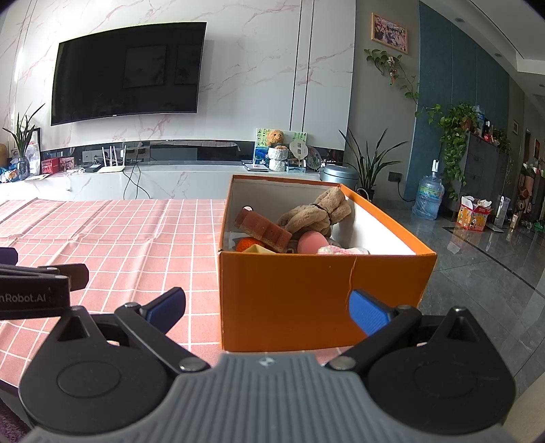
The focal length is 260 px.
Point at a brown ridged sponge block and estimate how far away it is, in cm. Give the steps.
Position in the image: (262, 227)
Edges: (237, 214), (287, 246)
Size in pixels = √((287 - 237)² + (246 - 214)²) = 59 px
Actual size ≈ 9.0 cm
Distance from the camera = focal length × actual size / size in pixels = 260 × 9.0 / 59 = 39.7 cm
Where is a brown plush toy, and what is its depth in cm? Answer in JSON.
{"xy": [317, 213], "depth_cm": 38.3}
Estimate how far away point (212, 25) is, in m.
1.379
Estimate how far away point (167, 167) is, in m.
1.612
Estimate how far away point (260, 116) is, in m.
1.741
